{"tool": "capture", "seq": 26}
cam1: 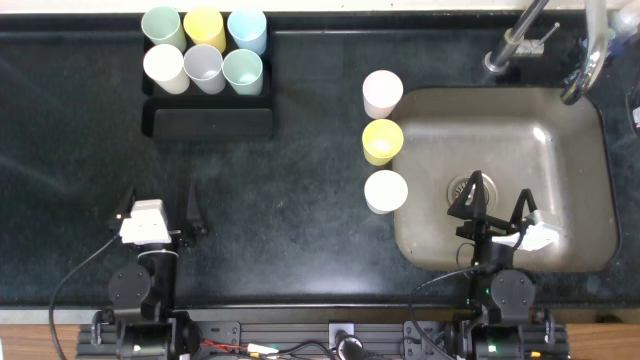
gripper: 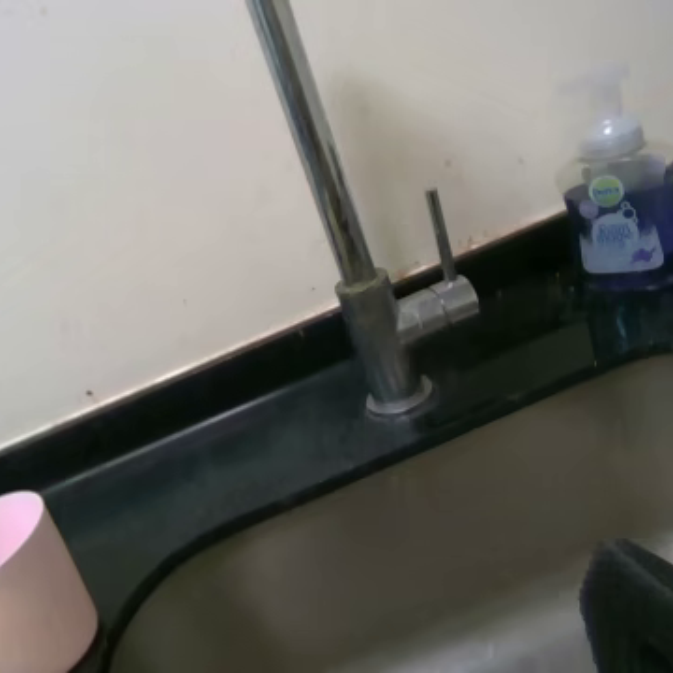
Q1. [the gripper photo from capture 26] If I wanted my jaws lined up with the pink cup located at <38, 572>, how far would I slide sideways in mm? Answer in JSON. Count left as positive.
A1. {"left_mm": 121}

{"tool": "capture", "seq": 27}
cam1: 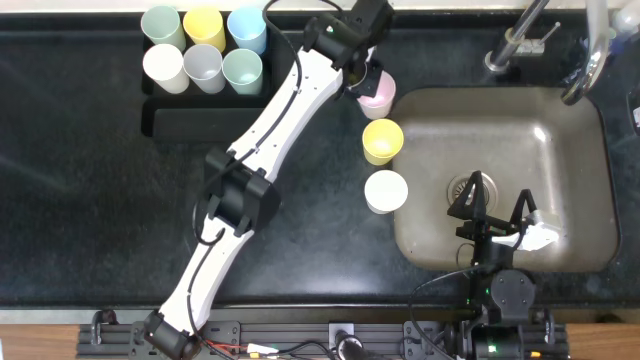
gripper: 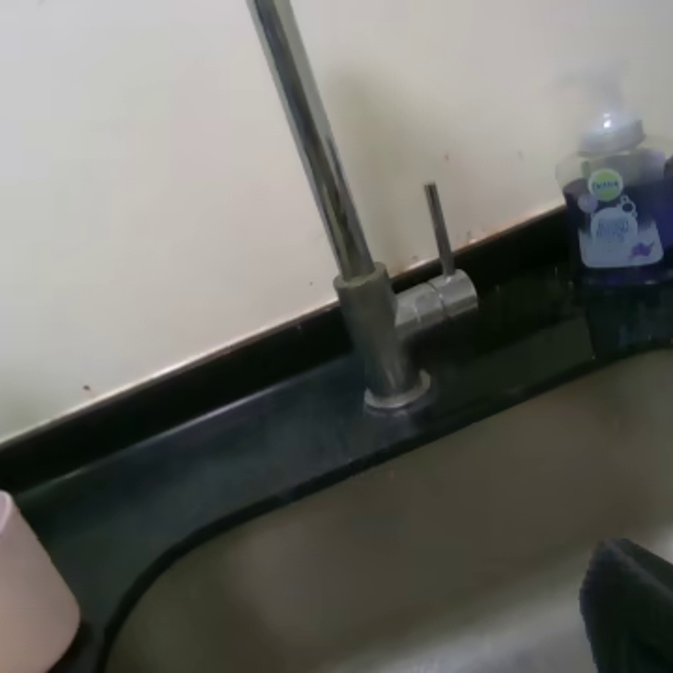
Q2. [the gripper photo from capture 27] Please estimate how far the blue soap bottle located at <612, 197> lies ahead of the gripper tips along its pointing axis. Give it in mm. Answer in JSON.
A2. {"value_mm": 305}

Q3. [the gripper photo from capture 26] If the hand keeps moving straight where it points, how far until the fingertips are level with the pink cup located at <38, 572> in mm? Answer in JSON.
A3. {"value_mm": 96}

